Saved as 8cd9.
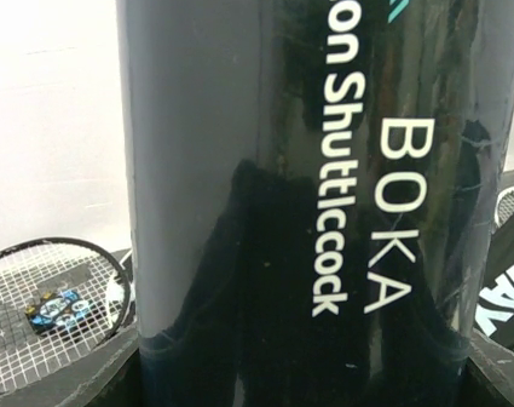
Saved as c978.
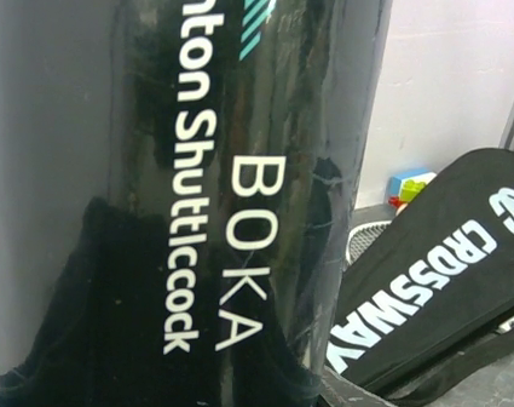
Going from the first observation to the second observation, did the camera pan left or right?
right

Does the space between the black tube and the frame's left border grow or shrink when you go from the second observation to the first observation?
grow

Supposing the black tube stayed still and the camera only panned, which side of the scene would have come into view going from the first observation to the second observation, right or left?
right

